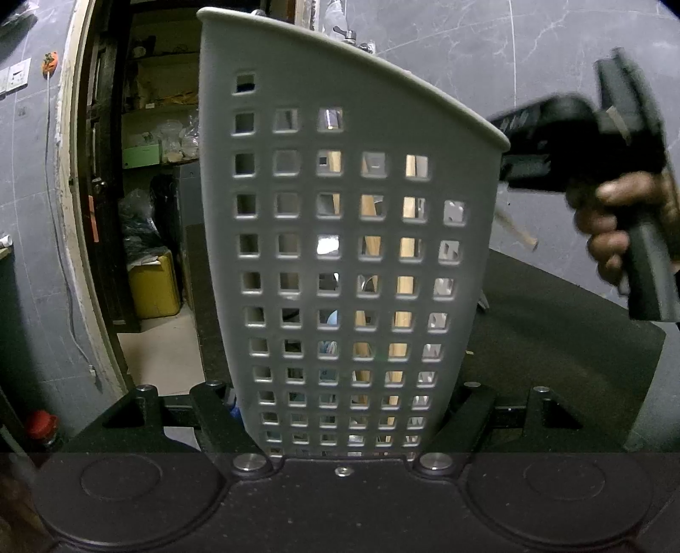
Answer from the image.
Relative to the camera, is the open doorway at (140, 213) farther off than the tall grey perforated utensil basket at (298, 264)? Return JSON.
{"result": true}
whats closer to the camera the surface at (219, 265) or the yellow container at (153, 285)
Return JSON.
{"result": "surface at (219, 265)"}
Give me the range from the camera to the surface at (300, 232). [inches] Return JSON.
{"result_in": 2.8}
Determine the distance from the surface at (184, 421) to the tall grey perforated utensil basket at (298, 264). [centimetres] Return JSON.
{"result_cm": 6.1}
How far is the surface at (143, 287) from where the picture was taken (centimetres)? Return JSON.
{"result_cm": 138.4}
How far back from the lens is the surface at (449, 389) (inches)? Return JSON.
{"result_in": 3.4}
